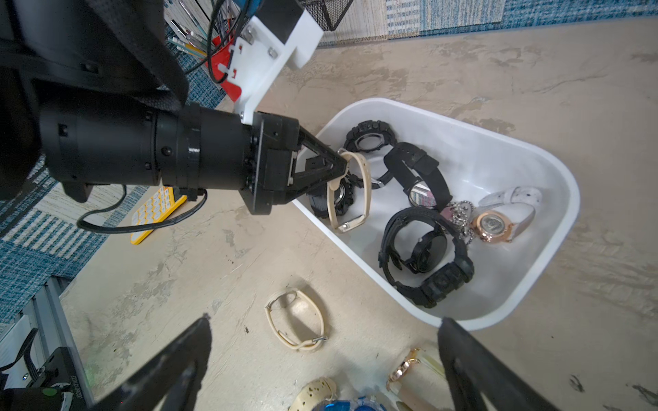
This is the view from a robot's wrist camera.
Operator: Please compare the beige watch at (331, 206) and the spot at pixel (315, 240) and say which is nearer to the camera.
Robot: The beige watch at (331, 206).
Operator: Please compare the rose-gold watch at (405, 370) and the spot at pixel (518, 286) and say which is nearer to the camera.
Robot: The spot at pixel (518, 286).
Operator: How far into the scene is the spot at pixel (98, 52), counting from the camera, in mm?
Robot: ~109 mm.
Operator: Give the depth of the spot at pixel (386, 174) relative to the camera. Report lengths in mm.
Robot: ~290 mm.
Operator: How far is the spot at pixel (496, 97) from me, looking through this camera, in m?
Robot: ~0.309 m.
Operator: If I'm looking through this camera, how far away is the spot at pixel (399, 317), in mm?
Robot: ~228 mm.
